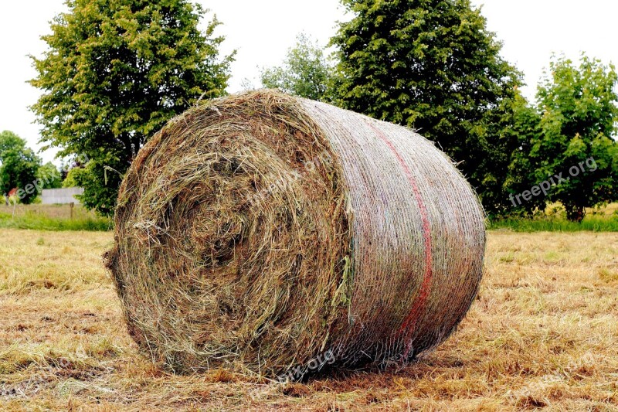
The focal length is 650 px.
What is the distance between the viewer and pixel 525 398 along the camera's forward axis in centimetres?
427

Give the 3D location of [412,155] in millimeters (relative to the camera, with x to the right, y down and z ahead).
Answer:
(910, -440, 5652)

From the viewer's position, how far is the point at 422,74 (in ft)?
81.0

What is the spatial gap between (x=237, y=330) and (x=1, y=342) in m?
2.37

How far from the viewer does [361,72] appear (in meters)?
24.8

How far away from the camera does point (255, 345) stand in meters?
5.04

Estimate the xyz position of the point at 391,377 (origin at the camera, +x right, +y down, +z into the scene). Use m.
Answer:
(0.65, 1.34, 5.06)

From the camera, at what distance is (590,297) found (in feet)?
26.5

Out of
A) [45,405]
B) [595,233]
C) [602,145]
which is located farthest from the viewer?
[602,145]

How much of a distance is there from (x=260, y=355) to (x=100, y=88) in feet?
73.0

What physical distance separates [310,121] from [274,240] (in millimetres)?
949

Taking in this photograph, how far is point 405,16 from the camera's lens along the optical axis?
80.5ft

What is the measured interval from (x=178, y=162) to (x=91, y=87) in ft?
68.3

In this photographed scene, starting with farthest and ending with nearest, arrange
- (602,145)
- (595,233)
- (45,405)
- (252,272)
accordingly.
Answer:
(602,145), (595,233), (252,272), (45,405)

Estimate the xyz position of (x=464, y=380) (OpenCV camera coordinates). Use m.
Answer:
(1.14, 1.28, 4.73)

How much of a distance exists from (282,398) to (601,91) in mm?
21885

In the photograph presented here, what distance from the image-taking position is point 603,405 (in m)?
4.15

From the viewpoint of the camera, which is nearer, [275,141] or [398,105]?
[275,141]

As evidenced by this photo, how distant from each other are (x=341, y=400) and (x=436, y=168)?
7.88 feet

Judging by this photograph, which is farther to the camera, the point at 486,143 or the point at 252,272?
the point at 486,143

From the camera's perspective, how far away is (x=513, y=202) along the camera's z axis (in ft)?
76.0

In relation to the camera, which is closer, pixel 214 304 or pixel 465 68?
pixel 214 304

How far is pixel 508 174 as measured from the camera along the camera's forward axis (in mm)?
23109
